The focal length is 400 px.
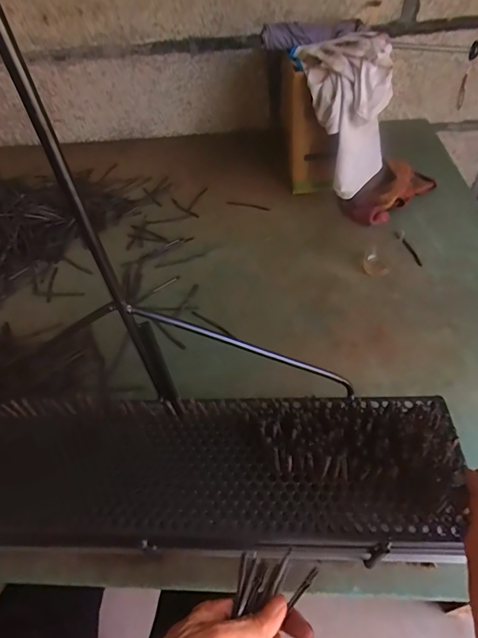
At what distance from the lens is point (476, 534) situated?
0.945ft

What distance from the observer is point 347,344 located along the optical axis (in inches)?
23.73

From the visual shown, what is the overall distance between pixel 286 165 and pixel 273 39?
22.9 centimetres

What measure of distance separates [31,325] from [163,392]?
41.6 cm

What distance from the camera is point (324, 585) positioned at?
0.40 m

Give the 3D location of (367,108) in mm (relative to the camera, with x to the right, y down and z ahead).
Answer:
(207, -337, 645)

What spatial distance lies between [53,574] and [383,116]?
1107 mm

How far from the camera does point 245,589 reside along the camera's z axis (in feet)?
1.04

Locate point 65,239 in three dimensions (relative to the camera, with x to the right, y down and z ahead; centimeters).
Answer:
(-37.1, -16.8, 85.6)

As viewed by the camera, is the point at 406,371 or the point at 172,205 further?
the point at 172,205

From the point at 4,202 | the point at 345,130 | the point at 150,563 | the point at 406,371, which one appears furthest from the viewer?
the point at 4,202

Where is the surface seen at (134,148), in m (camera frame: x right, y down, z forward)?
(-0.261, -0.423, 0.999)

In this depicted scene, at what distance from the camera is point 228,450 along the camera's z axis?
16.19 inches

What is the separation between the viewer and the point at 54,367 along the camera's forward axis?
2.002ft

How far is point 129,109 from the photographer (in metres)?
0.99

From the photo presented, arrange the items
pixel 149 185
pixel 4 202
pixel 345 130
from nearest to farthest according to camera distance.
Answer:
1. pixel 345 130
2. pixel 4 202
3. pixel 149 185

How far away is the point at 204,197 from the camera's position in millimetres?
860

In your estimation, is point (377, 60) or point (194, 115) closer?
point (377, 60)

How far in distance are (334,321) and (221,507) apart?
0.35 metres

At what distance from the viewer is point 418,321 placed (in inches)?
24.15

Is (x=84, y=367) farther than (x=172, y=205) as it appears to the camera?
No

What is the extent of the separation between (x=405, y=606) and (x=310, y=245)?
2.536 feet

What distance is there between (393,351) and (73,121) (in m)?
0.94
